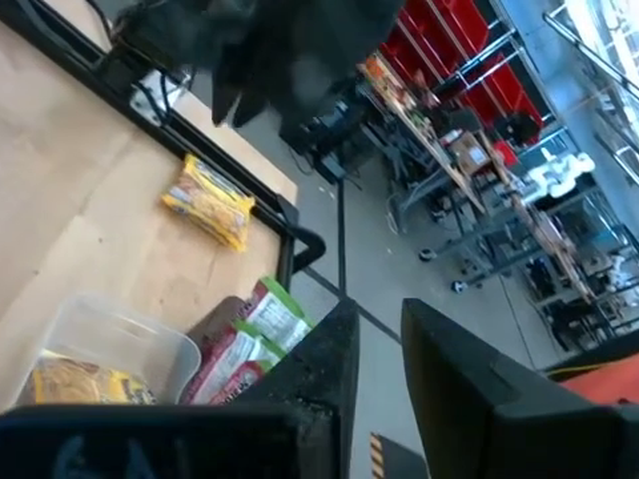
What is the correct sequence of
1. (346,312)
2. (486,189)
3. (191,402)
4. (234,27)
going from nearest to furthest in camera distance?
(346,312) → (234,27) → (191,402) → (486,189)

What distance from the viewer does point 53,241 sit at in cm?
46.4

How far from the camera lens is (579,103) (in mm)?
4623

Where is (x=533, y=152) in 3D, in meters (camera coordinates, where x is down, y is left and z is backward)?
(-0.899, -2.207, -4.362)

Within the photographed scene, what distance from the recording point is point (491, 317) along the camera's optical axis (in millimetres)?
4456

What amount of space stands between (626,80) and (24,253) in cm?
535.5

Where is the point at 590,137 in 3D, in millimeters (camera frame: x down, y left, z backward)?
(-1161, -3091, -4782)

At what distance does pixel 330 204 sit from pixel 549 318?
12.733 feet

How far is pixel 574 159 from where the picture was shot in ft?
10.19

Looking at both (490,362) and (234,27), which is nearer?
(490,362)

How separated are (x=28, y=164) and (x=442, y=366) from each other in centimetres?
54.9

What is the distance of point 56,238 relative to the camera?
1.538ft

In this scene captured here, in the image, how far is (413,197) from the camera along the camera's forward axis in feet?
12.45

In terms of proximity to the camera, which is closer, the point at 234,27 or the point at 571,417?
the point at 571,417

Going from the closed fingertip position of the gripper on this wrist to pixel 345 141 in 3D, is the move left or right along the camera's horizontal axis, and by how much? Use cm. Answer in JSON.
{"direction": "right", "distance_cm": 16.8}

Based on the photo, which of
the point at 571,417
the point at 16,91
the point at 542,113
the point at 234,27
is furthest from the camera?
the point at 542,113

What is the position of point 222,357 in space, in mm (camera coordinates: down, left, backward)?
(127, 104, -468)

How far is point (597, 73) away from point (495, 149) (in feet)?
5.63

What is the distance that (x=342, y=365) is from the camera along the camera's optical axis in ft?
0.23

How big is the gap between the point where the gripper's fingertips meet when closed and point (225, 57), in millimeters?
304

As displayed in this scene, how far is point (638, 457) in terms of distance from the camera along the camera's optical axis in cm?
3.4

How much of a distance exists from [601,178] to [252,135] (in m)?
4.25

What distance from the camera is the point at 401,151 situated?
4099 mm

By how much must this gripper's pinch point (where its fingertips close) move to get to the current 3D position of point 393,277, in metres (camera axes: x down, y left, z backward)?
(0.261, -0.533, -3.060)

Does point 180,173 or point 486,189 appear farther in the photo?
point 486,189

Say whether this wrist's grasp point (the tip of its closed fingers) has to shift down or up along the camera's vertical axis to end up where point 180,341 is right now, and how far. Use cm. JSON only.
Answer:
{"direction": "down", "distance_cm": 10.1}

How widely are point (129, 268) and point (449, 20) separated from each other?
409.8 cm
